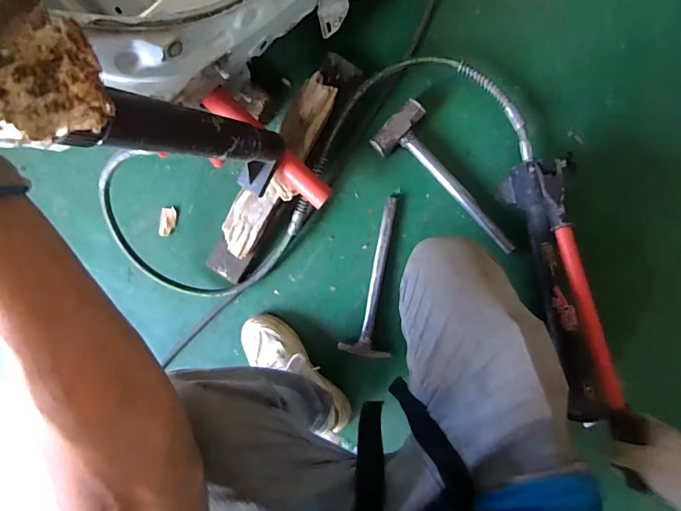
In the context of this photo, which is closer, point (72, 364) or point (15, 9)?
point (15, 9)

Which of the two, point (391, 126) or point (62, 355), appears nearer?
point (62, 355)

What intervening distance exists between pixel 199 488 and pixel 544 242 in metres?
0.60

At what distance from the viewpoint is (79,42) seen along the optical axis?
0.513 ft

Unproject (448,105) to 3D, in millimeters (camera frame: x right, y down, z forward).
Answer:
(197, -272, 753)

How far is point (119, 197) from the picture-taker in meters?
0.86

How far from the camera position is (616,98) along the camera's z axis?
2.401 ft

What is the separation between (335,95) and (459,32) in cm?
25.6

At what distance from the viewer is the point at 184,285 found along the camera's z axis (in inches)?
32.24

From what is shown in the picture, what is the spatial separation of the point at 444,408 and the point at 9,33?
48.7cm

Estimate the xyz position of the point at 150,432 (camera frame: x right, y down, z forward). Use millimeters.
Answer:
(-133, 125, 291)

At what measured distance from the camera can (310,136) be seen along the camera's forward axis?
737 mm

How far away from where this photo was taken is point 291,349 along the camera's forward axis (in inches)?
30.30

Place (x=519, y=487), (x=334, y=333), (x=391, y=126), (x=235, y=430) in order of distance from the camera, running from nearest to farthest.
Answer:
(x=235, y=430) → (x=519, y=487) → (x=391, y=126) → (x=334, y=333)

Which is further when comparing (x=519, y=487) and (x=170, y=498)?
(x=519, y=487)

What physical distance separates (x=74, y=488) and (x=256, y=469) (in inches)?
5.93

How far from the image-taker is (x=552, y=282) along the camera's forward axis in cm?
66.3

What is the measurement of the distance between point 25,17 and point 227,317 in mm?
748

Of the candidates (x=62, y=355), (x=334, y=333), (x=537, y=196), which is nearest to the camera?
(x=62, y=355)

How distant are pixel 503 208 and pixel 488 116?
16.5 centimetres

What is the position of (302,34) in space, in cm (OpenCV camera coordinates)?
(-6.6, -39.5, 75.9)

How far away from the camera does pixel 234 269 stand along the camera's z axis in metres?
0.80

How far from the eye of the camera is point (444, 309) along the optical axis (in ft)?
1.75
